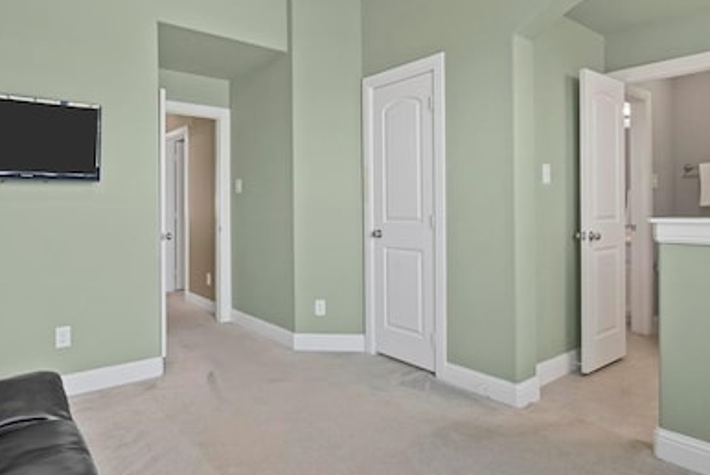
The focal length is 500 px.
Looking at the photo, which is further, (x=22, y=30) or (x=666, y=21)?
(x=666, y=21)

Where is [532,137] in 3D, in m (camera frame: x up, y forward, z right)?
(0.61, 2.99, 1.06)

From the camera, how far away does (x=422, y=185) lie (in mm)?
3429

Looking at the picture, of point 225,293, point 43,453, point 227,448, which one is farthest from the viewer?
point 225,293

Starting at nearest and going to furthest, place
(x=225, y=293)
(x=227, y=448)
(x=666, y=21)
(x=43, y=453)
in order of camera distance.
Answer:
(x=43, y=453), (x=227, y=448), (x=666, y=21), (x=225, y=293)

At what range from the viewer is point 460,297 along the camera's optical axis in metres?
3.21

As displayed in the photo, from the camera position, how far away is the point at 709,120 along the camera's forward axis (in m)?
4.46

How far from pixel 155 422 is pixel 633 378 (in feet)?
9.72

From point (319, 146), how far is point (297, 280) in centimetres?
108

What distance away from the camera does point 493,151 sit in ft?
9.68

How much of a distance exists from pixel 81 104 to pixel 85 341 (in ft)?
4.76

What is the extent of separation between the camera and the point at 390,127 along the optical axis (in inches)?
142

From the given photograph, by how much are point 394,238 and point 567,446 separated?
1.71m

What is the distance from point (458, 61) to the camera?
122 inches

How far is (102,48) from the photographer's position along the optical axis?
3.01m

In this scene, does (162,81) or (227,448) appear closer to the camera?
(227,448)

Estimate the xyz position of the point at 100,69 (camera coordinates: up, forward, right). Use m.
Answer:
(1.06, 3.01, -1.60)

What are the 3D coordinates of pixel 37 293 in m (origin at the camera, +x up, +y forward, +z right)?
(-0.32, 2.90, -1.86)

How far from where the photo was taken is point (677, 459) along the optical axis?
227cm

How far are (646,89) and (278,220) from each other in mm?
3401

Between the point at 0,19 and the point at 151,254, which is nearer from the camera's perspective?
the point at 0,19

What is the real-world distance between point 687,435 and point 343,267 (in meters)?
2.37

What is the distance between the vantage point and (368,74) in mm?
3750
